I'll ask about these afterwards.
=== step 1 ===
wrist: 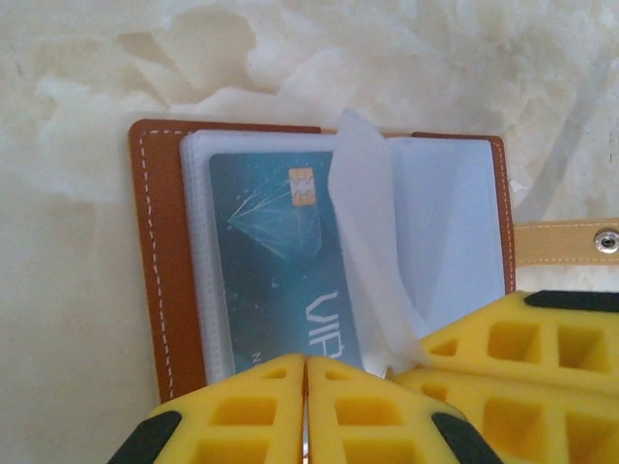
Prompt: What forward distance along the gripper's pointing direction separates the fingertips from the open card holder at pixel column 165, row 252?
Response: 1.8 centimetres.

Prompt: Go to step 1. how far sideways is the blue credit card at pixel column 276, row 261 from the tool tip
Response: 0.8 centimetres to the left.

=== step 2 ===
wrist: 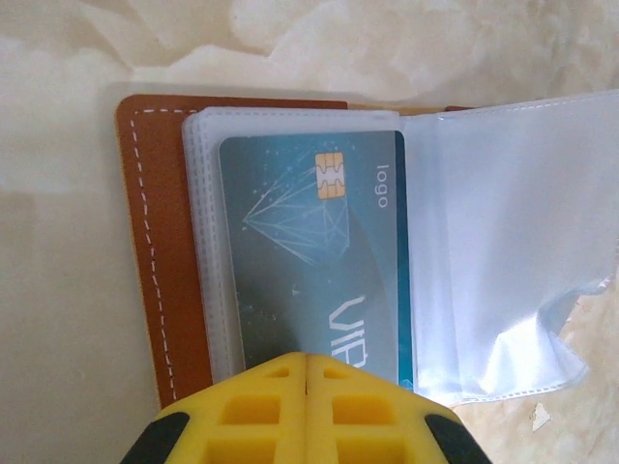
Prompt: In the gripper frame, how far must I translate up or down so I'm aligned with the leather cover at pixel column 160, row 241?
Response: 3.3 centimetres up.

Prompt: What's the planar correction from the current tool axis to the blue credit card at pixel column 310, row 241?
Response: 0.1 centimetres to the right, 2.9 centimetres up.

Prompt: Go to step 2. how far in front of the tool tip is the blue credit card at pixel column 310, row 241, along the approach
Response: 1.5 centimetres.

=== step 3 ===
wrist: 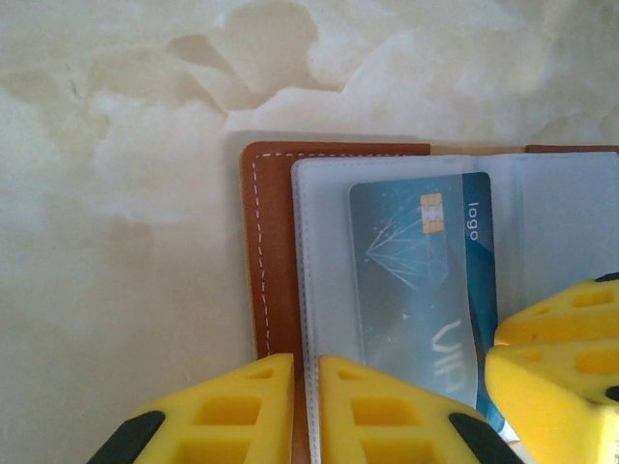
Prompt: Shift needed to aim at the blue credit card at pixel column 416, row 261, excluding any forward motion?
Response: 3.0 centimetres to the right, 1.9 centimetres up.

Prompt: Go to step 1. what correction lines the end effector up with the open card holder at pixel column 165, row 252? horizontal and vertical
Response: 3.7 centimetres to the left, 2.4 centimetres up.

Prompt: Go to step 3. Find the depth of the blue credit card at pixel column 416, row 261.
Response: 10.5 centimetres.

